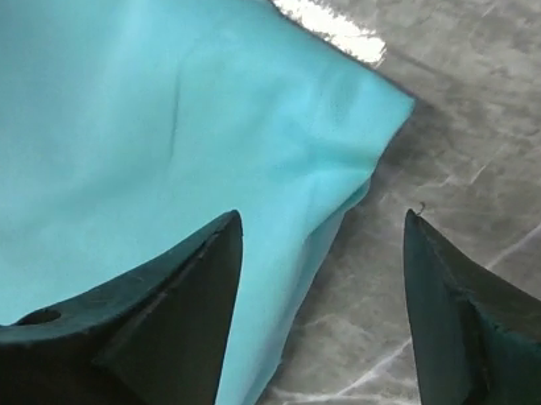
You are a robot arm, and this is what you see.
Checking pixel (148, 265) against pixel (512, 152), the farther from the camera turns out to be pixel (512, 152).
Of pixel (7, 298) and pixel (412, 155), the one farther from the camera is pixel (7, 298).
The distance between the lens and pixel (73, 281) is 23 centimetres.
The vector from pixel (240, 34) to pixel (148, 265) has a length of 11 centimetres.
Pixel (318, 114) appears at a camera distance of 18 centimetres.
